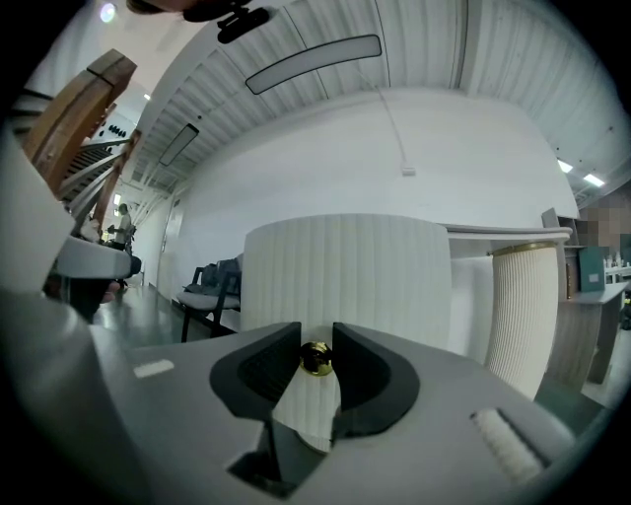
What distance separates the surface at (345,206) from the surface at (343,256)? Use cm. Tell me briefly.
Roughly 87.3 cm in a straight line.

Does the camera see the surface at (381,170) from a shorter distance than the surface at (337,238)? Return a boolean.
False

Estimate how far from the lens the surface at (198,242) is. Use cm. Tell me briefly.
Looks like 150.6 cm.

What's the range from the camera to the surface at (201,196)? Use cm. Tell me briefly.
It's roughly 170.4 cm from the lens.

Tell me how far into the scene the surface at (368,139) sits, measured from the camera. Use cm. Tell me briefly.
Roughly 94.8 cm.

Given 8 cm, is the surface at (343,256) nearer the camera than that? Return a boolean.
False

